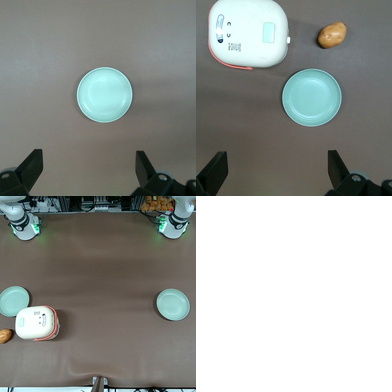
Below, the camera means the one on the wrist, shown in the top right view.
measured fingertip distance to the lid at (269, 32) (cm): 30.1
